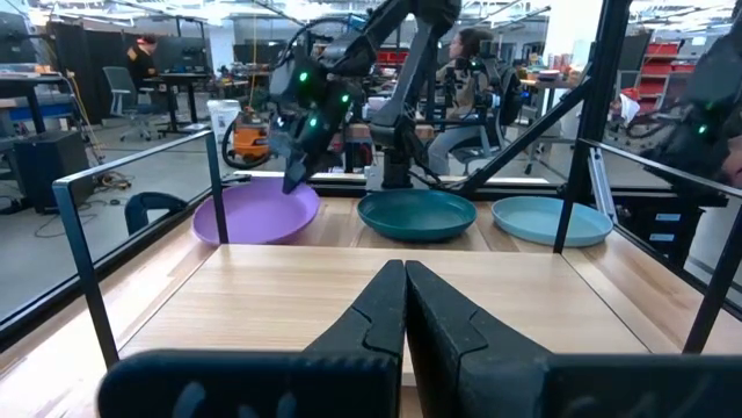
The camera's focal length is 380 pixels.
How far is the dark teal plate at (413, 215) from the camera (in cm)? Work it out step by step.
Real span ≈ 19.1 cm
Edge pixels: (361, 215), (475, 215)
Span in the image = 475 - 361 = 114 px
Distance = focal length * real span / span in the image = 380 * 19.1 / 114 = 63.7 cm
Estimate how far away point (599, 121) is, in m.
0.693
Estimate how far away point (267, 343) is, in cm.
35.5
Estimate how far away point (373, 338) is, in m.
0.062
